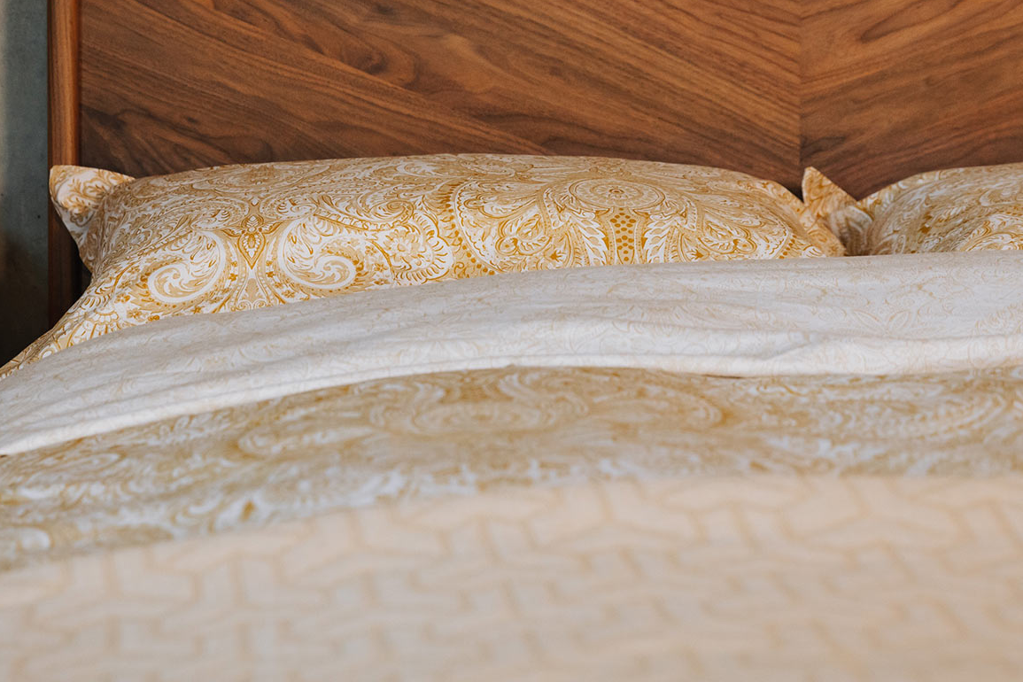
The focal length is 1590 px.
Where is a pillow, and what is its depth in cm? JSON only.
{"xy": [397, 229], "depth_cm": 136.5}
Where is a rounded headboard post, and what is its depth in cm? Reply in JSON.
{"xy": [63, 112], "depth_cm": 163.9}
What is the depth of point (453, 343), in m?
1.065
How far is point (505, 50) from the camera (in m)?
1.667
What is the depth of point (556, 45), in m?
1.668
